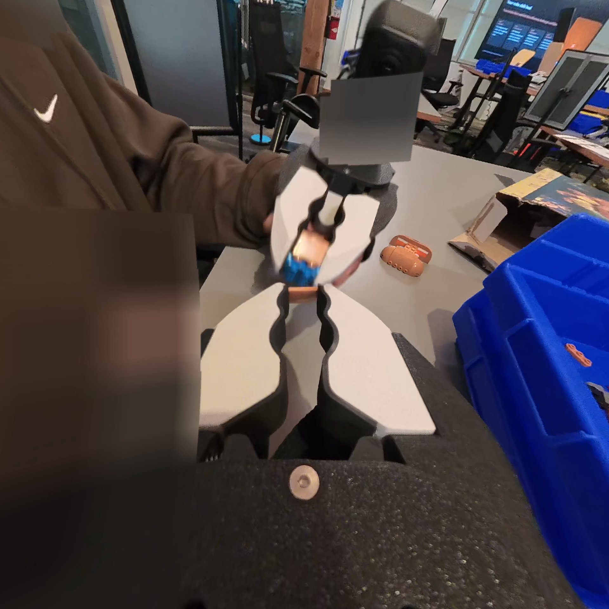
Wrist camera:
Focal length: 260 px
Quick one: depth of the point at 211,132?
Maybe 75.9 cm.
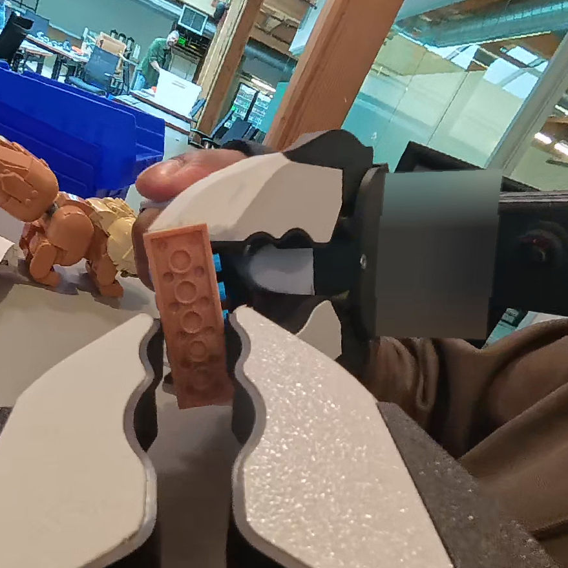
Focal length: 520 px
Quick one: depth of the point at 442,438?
Maybe 45.2 cm.
